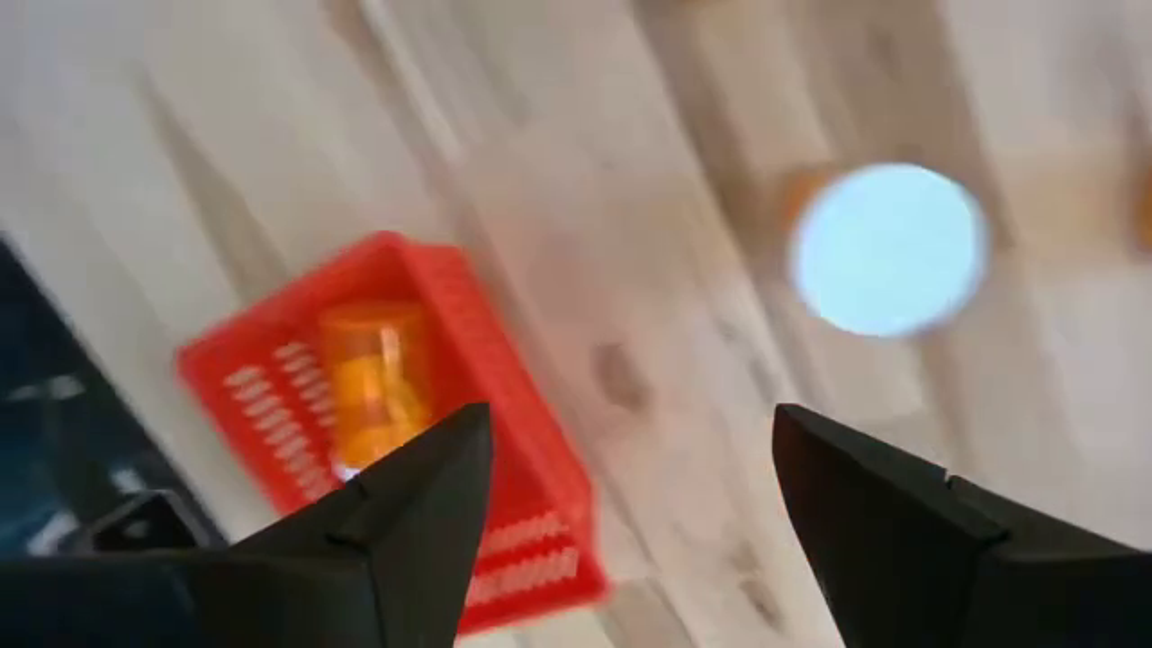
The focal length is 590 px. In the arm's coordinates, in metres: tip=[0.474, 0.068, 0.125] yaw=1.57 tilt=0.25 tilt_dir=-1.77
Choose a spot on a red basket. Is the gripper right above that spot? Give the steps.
Red basket: at (249, 366)
Going straight down, the gripper lands at: (690, 276)
Error right in the image ≈ -0.169 m
Error up in the image ≈ -0.037 m
Image right, in the arm's axes = (cos(yaw), sin(yaw)) = (cos(1.57), sin(1.57)) = (0.001, 1.000)
Image up, in the arm's axes = (-sin(yaw), cos(yaw)) = (-1.000, 0.001)
Move = error right · image right + error up · image up = -0.169 · (0.001, 1.000) + (-0.037) · (-1.000, 0.001) = (0.037, -0.169) m
Goal = tip + move = (0.474, 0.068) + (0.037, -0.169) = (0.511, -0.101) m
Distance to move = √(0.037² + (-0.169)²) = 0.173 m
Lined up (within 0.02 m)? 0.173 ≥ 0.02, so no
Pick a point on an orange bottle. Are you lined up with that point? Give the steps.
Orange bottle: at (373, 333)
Going straight down, the gripper lands at: (690, 276)
Error right in the image ≈ -0.111 m
Error up in the image ≈ -0.018 m
Image right, in the arm's axes = (cos(yaw), sin(yaw)) = (cos(1.57), sin(1.57)) = (0.001, 1.000)
Image up, in the arm's axes = (-sin(yaw), cos(yaw)) = (-1.000, 0.001)
Move = error right · image right + error up · image up = -0.111 · (0.001, 1.000) + (-0.018) · (-1.000, 0.001) = (0.018, -0.111) m
Goal = tip + move = (0.474, 0.068) + (0.018, -0.111) = (0.492, -0.043) m
Distance to move = √(0.018² + (-0.111)²) = 0.112 m
Lined up (within 0.02 m)? 0.112 ≥ 0.02, so no
